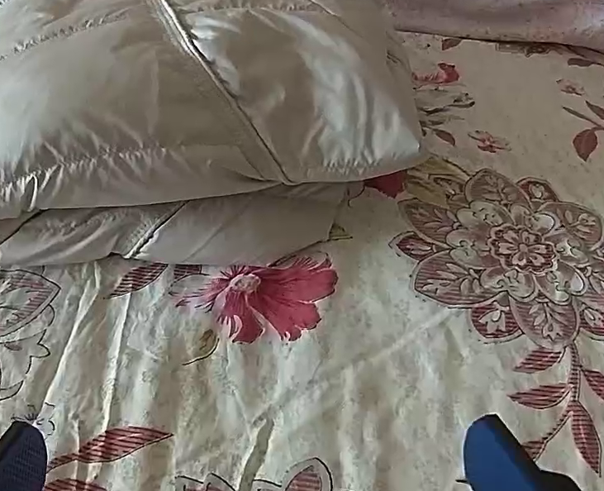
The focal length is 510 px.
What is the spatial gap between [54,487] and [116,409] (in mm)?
49

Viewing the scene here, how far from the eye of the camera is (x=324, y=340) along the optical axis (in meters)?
0.244

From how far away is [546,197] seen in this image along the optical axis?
1.005ft

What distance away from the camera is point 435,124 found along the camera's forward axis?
1.159ft

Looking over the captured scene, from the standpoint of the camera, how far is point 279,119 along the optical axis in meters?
0.238

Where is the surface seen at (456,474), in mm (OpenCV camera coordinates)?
(70, 98, 201)

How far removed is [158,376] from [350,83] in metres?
0.169

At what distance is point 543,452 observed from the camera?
0.204 meters

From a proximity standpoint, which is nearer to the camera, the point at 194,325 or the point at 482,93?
the point at 194,325

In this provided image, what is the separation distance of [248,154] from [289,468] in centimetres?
14.3

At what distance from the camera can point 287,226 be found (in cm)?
26.6

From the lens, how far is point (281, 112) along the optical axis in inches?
9.36

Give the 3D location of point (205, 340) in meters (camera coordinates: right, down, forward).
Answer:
(-0.047, 0.047, 0.244)

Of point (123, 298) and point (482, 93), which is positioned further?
point (482, 93)

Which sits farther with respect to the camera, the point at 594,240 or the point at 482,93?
the point at 482,93

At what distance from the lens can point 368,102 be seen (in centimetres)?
24.1

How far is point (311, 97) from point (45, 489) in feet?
0.733

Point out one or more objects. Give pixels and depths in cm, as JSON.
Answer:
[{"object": "jacket", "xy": [167, 81], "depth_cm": 22.3}]
